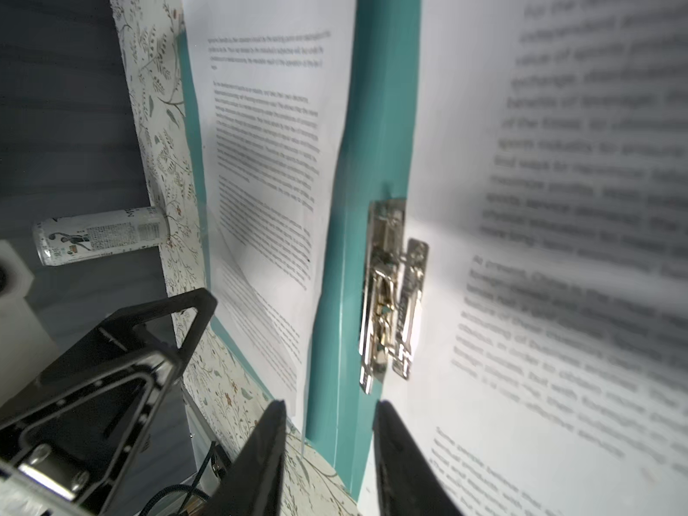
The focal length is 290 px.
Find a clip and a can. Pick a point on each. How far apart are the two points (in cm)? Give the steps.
Clip: at (388, 295), depth ≈ 14.5 cm
Can: at (102, 234), depth ≈ 38.7 cm
Offset in the image plane ≈ 33.5 cm
Depth offset = 38.7 - 14.5 = 24.2 cm
Total distance = sqrt(offset in the image plane^2 + depth offset^2) = sqrt(33.5^2 + 24.2^2) = 41.3 cm
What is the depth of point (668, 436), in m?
0.081
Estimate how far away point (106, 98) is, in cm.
47.2
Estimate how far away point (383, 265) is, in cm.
14.2
